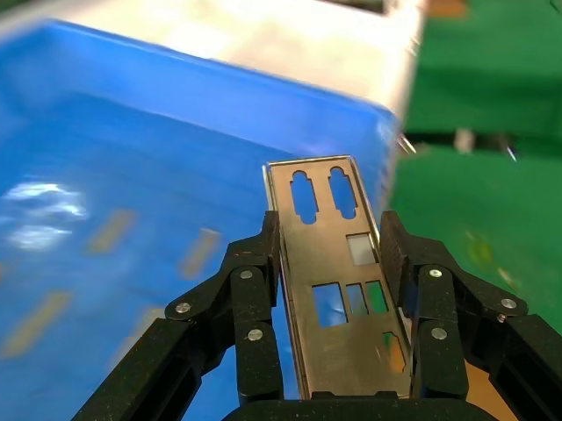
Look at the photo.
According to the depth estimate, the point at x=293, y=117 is thirteen inches from the camera.
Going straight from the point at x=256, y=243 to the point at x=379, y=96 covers fourteen inches.
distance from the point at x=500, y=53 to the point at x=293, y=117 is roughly forty-one inches
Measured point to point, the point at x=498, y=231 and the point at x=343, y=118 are seventeen inches apart.
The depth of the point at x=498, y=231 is twenty-four inches.
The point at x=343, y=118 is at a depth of thirteen inches.
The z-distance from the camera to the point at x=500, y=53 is forty-two inches.
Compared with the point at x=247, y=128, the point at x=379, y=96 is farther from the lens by three inches.
